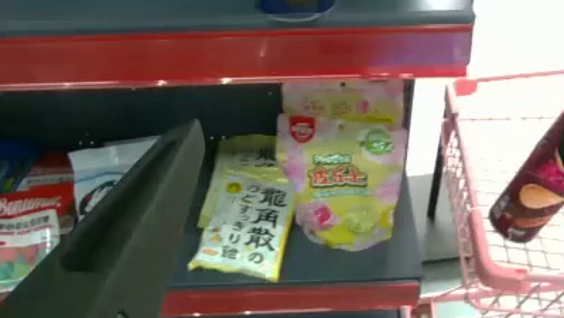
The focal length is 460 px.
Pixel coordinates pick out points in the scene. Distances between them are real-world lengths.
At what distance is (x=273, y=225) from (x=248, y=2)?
394 millimetres

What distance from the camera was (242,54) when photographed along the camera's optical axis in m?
0.35

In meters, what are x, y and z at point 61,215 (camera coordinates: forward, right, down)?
(0.739, -0.320, 0.083)

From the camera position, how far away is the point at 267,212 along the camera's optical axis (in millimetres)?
706

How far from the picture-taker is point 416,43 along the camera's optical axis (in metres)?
0.34

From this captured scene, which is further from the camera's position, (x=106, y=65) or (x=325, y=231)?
(x=325, y=231)

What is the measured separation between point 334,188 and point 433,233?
2.291ft

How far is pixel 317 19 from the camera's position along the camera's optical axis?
33.9cm

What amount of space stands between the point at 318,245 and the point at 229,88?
28.8 centimetres

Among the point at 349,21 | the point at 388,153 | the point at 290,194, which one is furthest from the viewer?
the point at 290,194

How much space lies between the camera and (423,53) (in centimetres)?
34.0

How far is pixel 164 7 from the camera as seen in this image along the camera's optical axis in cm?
37.4

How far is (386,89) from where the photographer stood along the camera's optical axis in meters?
0.63

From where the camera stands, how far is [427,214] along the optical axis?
123.9 centimetres

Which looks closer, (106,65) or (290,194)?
(106,65)

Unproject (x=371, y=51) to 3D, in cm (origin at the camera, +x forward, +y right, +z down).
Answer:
(34.4, 6.6, -8.0)

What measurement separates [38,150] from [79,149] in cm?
6.8

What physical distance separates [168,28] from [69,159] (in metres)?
0.51

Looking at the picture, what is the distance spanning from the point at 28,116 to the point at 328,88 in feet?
1.72

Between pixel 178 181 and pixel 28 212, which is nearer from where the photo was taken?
pixel 178 181

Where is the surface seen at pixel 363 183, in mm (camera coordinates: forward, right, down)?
(595, 104, 31)

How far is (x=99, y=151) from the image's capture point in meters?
0.79

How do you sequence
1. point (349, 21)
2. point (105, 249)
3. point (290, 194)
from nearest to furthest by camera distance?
1. point (105, 249)
2. point (349, 21)
3. point (290, 194)
